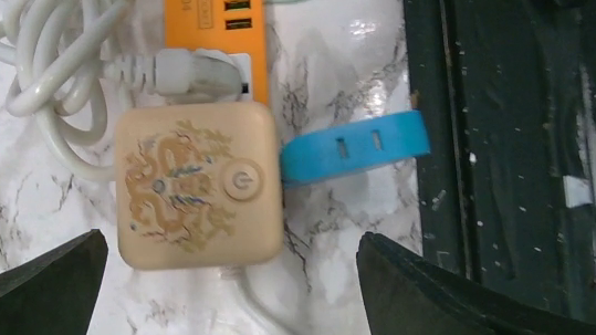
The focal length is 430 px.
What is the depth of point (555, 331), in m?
0.067
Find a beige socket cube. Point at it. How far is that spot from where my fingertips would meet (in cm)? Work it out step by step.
Where the fingertips would meet: pixel (233, 245), depth ≈ 14.9 cm
Beige socket cube: pixel (198, 175), depth ≈ 14.6 cm
Ahead = object depth - fingertip depth = 14.6 - 14.9 = -0.3 cm
Right of the fingertips ≈ -1.2 cm
Down from the fingertips ≈ -2.4 cm
Total distance = √(ahead² + right² + down²) = √((-0.3)² + (-1.2)² + (-2.4)²) = 2.7 cm
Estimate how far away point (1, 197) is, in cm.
24.5
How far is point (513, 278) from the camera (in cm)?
22.6
